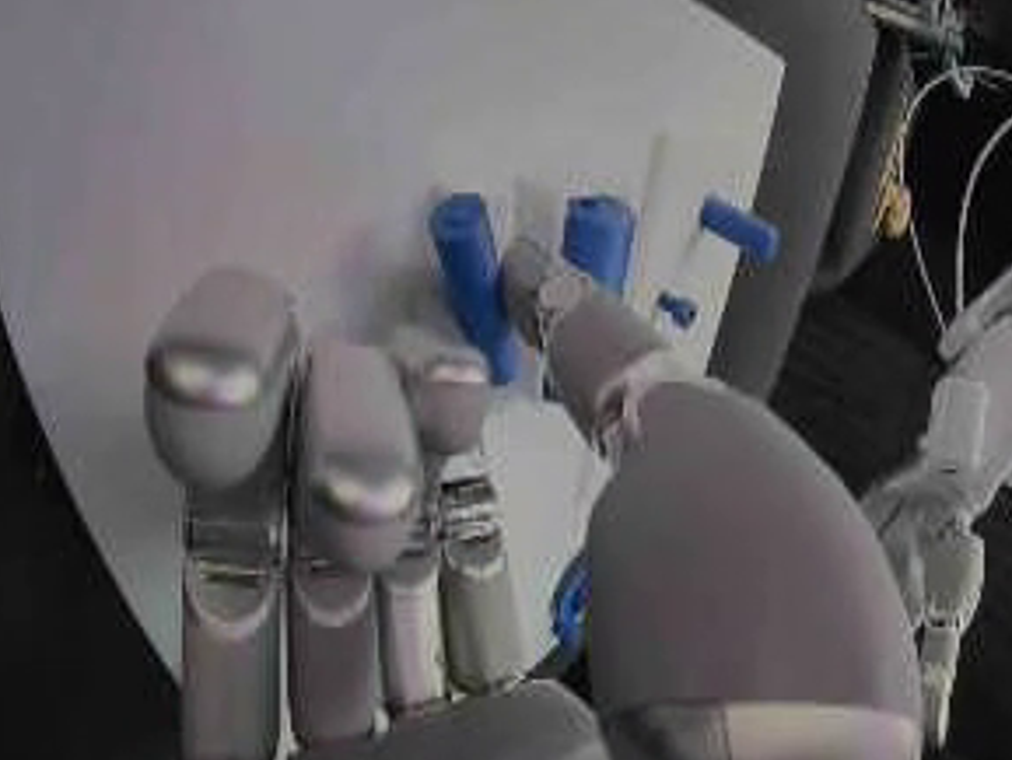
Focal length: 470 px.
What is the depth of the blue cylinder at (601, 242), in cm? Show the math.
Actual span ≈ 2.0 cm
Edges: (566, 236), (631, 247)
Span in pixels = √((631 - 566)² + (247 - 236)²) = 66 px
Distance = focal length × actual span / span in pixels = 470 × 2.0 / 66 = 14.2 cm
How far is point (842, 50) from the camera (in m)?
0.344
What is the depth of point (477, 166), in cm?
13.2
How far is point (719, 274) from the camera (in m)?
0.309
